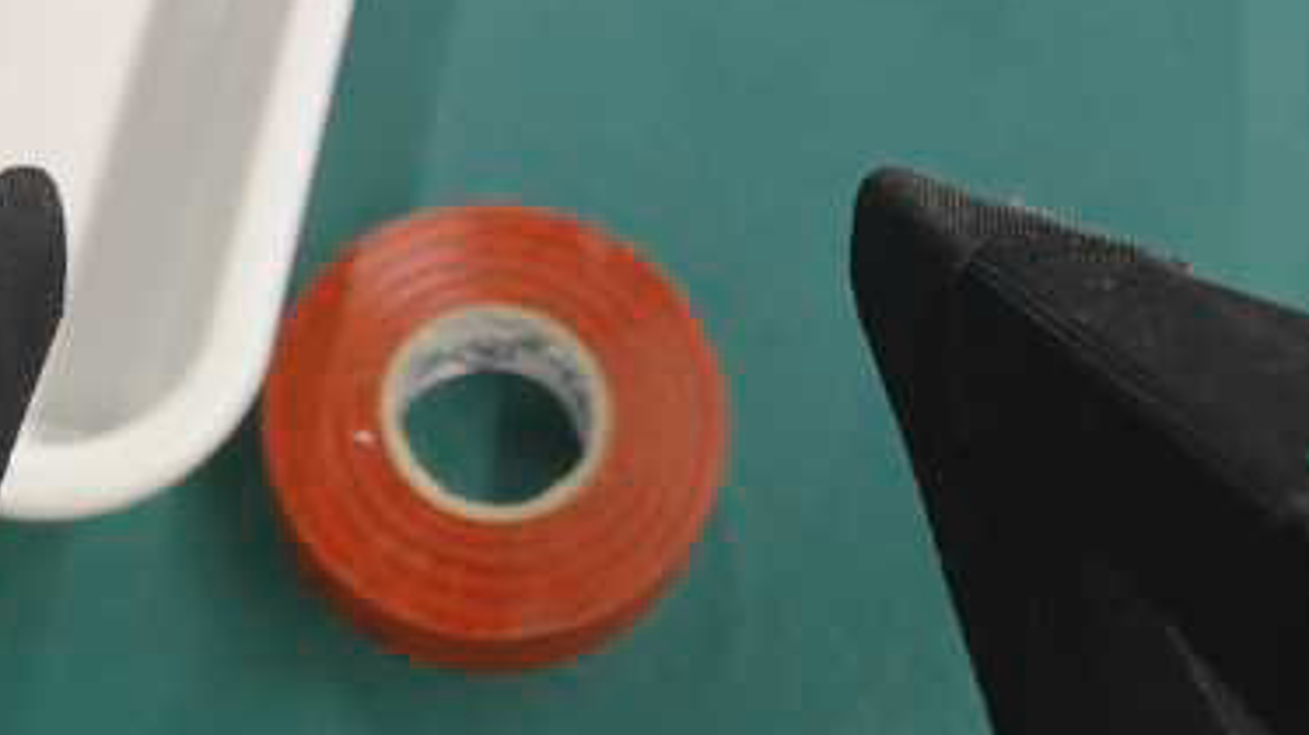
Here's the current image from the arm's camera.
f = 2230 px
**What's the orange tape roll's width?
A: 0.07 meters
B: 0.29 meters
C: 0.04 meters
D: 0.15 meters**
A: 0.07 meters

**depth of the orange tape roll
A: 0.17 meters
B: 0.24 meters
C: 0.12 meters
D: 0.34 meters**
D: 0.34 meters

